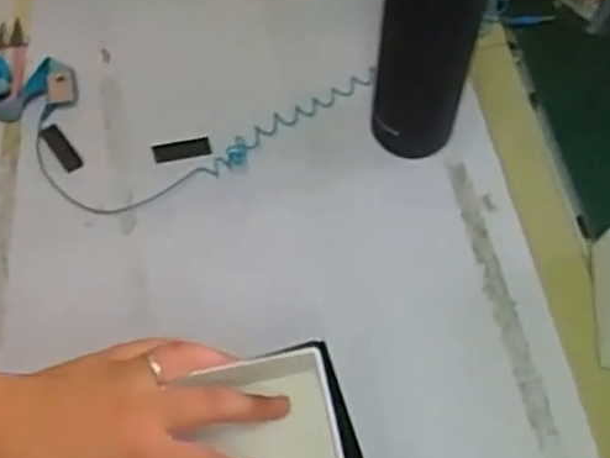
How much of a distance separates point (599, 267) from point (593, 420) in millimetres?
101

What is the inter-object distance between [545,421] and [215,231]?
0.863ft

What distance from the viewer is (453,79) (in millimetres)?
549

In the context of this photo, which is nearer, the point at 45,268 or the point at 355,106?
the point at 45,268

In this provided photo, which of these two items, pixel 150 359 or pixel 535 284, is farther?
pixel 535 284

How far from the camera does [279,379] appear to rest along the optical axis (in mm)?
455

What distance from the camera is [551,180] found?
1.943 ft

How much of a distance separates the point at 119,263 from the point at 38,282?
57mm

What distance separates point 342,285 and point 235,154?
126 mm

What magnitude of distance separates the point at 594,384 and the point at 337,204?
0.218 meters

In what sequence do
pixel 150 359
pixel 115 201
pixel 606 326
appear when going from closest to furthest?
pixel 150 359 → pixel 606 326 → pixel 115 201

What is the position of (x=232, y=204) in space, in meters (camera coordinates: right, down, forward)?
(-0.054, -0.019, 0.604)

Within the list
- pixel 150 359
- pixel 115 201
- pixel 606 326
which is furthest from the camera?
pixel 115 201

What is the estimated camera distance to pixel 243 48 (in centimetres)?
66.0

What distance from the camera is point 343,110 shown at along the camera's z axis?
0.638 m

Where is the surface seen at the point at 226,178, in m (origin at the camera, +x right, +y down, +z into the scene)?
(-0.060, -0.039, 0.609)

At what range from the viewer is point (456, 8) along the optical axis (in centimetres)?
49.9

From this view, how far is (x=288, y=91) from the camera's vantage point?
2.047 ft

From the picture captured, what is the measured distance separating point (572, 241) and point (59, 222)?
369 mm

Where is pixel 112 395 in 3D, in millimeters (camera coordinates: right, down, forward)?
(-95, 82, 397)

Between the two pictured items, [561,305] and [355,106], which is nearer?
[561,305]

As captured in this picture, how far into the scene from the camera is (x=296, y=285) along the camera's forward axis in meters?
0.587

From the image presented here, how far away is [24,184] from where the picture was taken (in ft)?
1.963
